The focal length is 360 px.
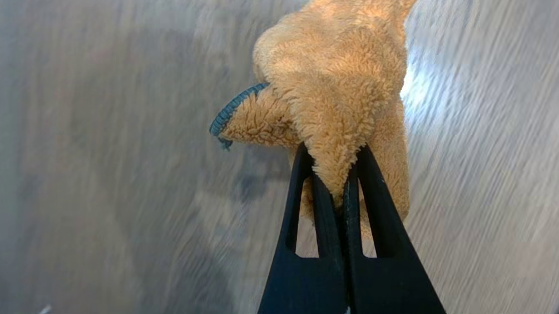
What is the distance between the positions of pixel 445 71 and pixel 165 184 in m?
0.307

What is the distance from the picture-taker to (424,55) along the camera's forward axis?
32.8 centimetres

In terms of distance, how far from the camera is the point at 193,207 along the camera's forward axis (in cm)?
39.1

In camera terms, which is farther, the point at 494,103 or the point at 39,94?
the point at 39,94

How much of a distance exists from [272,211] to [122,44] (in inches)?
8.82

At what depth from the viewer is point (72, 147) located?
38.8 centimetres

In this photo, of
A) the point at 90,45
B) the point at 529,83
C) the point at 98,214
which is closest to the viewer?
the point at 529,83

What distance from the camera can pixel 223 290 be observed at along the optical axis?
41.4cm

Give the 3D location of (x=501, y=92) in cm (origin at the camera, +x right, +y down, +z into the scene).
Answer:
(21.5, -6.3, 33.0)

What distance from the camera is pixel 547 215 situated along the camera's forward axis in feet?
1.168

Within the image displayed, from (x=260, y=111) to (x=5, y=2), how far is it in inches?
14.46

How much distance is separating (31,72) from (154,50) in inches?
5.16

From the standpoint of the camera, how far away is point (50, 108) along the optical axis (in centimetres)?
37.9

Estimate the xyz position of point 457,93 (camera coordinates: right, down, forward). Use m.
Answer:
(0.172, -0.062, 0.335)

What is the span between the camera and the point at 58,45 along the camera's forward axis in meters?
0.362

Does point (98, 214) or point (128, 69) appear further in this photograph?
point (98, 214)

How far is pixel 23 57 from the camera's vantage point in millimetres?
369
